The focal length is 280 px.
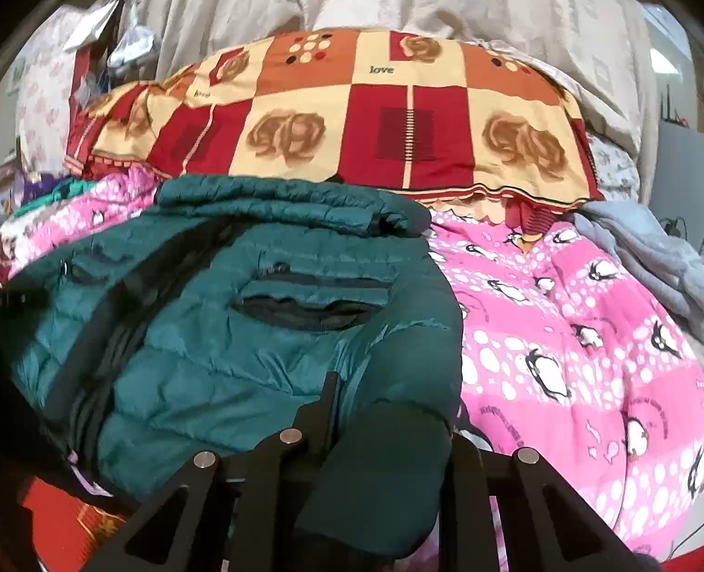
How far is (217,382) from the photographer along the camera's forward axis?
0.141 meters

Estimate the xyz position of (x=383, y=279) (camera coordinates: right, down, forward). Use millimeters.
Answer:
(27, -5, 240)

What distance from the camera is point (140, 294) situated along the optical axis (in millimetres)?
186

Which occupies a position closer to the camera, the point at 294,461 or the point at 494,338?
the point at 294,461

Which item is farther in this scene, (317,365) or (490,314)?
(490,314)

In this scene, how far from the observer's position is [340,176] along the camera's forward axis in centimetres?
56.0

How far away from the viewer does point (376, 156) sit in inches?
21.56

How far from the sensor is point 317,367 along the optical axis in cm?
15.1

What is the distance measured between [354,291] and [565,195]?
49.7 centimetres

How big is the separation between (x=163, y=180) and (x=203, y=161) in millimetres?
129

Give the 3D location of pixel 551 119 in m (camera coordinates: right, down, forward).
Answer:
(0.448, -0.394, 0.448)

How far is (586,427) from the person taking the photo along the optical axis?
0.143m

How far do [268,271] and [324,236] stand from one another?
0.093 m

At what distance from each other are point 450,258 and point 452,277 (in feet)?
0.239

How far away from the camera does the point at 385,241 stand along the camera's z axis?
1.047 feet

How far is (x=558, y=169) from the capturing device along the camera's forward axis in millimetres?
436

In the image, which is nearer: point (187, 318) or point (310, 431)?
point (310, 431)

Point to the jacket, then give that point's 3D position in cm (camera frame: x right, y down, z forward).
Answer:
[227, 341], at (-7.8, 3.4, 16.5)
